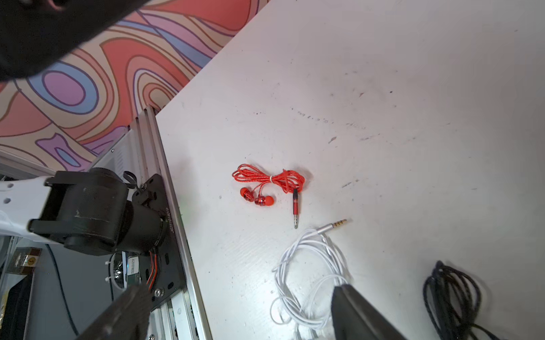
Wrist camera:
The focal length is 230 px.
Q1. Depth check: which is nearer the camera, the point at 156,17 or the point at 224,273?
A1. the point at 224,273

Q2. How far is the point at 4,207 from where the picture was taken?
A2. 207 millimeters

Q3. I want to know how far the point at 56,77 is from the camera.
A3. 392 millimeters

